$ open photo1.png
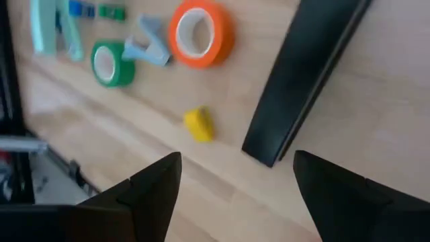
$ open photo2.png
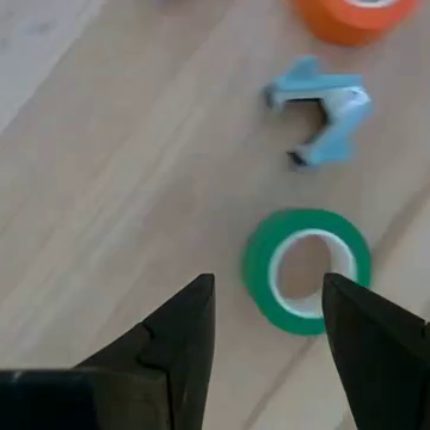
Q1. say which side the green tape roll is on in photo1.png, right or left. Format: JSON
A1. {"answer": "left"}

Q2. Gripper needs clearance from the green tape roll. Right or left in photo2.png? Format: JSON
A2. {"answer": "left"}

